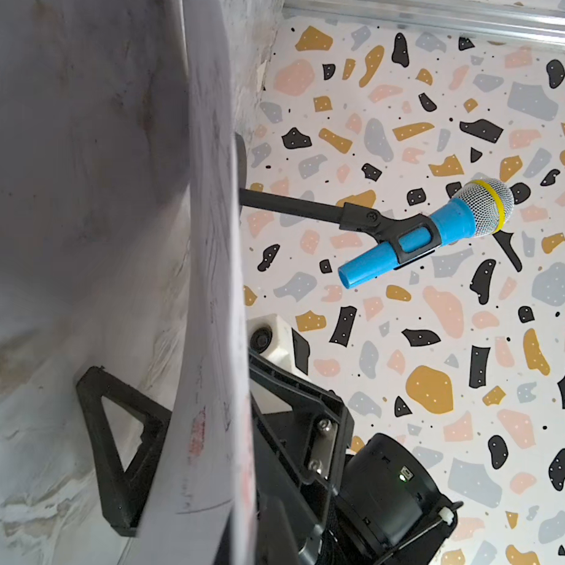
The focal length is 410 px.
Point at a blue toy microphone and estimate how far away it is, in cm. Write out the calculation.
Location: (475, 214)
Edge pixels: (339, 278), (511, 192)
Size in pixels = sqrt((511 - 339)**2 + (278 - 192)**2) = 192 px
Real size ~ 17.4 cm
Depth = focal length * real size / size in pixels = 410 * 17.4 / 192 = 37.2 cm
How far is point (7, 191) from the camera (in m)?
0.147
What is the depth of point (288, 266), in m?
0.560
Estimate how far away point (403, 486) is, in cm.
25.4
